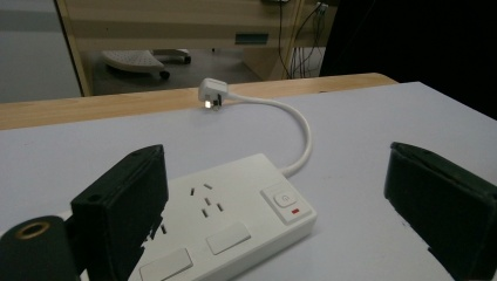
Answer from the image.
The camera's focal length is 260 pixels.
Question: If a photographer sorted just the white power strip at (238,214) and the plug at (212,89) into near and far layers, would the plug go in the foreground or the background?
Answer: The background.

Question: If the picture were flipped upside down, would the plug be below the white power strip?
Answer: Yes.

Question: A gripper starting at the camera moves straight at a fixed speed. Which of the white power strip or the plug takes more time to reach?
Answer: The plug.

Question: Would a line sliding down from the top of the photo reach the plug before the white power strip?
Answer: Yes.

